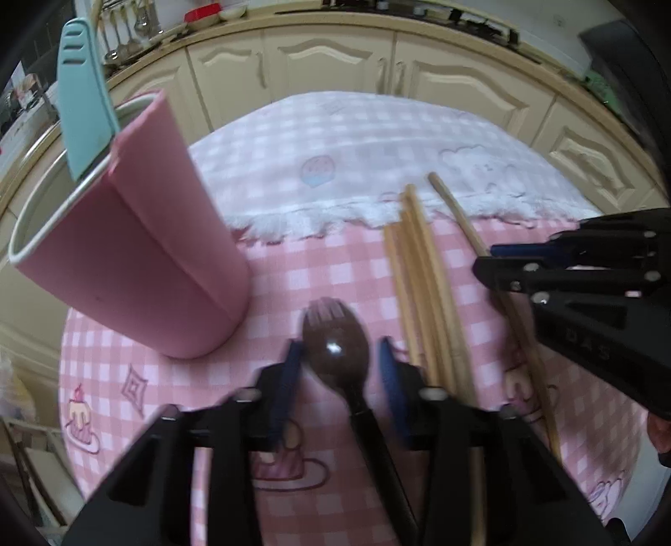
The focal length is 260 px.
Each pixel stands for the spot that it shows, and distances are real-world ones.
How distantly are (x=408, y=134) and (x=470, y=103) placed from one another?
0.479 metres

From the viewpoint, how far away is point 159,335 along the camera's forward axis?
0.296ft

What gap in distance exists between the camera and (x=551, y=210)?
169 mm

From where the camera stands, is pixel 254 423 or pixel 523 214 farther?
pixel 523 214

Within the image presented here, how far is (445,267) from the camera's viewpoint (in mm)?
147

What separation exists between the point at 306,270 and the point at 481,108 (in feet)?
2.116

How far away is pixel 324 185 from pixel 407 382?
140 millimetres

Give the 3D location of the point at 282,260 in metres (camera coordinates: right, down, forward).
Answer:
(-0.033, -0.012, 0.150)

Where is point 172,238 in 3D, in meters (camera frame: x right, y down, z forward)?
(-0.052, -0.013, 0.068)

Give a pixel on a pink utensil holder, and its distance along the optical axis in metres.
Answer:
[143,248], 0.059 metres

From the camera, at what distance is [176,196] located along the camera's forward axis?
0.066 metres

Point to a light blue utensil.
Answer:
(82, 97)

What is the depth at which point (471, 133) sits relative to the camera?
0.699 ft

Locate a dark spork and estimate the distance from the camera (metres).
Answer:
(336, 342), 0.115 metres

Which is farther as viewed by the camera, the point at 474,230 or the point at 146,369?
the point at 474,230

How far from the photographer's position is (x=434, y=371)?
4.51 inches

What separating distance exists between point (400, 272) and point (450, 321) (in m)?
0.041

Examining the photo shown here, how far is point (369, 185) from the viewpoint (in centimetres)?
17.4

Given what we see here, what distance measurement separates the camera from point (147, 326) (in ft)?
0.265

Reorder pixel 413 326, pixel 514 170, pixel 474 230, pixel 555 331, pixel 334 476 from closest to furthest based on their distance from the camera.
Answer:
pixel 555 331
pixel 334 476
pixel 413 326
pixel 474 230
pixel 514 170
